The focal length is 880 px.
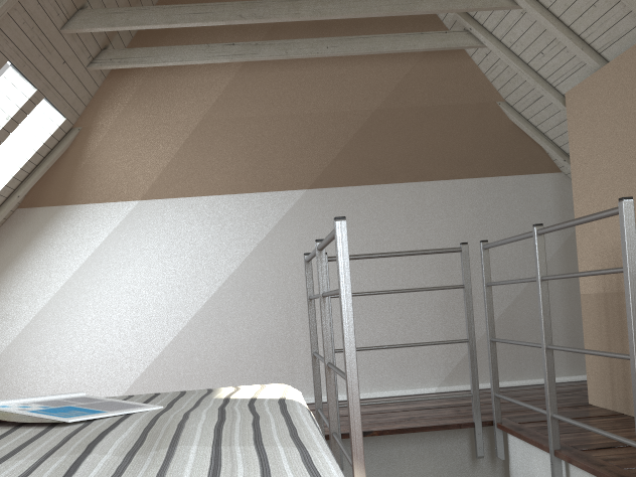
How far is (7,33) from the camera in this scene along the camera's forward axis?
356 centimetres

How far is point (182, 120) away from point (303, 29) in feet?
2.80

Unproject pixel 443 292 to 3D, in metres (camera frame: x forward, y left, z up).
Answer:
(5.42, -0.77, -0.33)

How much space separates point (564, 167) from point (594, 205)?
1.35 meters

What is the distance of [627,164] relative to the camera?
3761 mm

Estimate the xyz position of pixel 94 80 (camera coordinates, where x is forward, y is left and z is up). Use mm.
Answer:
(4783, 1192, 839)

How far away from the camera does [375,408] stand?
190 inches

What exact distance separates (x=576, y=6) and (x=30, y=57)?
7.73ft

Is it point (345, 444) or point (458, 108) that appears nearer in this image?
point (345, 444)

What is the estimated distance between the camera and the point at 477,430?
3992 mm

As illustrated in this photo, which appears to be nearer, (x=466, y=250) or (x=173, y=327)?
(x=466, y=250)

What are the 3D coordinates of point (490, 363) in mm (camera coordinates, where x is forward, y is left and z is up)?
(3959, -778, -565)

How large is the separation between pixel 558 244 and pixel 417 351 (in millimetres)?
1103

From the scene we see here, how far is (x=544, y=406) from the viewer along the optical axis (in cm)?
436

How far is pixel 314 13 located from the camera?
404 centimetres

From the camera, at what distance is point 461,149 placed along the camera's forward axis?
537 cm

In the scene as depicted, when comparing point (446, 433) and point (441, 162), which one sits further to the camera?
point (441, 162)

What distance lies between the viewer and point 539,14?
13.2 ft

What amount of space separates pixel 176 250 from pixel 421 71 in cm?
177

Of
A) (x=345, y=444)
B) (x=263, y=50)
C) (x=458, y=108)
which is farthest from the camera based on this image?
(x=458, y=108)

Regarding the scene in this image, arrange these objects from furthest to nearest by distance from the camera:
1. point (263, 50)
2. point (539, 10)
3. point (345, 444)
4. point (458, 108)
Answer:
point (458, 108), point (263, 50), point (345, 444), point (539, 10)

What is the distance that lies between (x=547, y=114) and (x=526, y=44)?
0.62 m

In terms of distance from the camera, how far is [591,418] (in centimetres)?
387
